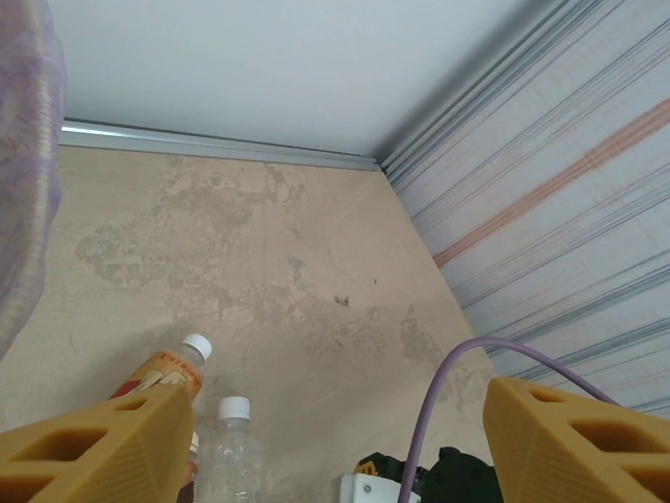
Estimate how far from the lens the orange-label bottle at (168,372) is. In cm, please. 36.2
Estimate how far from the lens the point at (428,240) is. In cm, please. 95.8
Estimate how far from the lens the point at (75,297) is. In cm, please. 40.2
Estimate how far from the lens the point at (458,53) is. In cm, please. 83.2
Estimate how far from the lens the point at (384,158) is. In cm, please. 100.7
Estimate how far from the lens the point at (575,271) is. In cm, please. 75.7
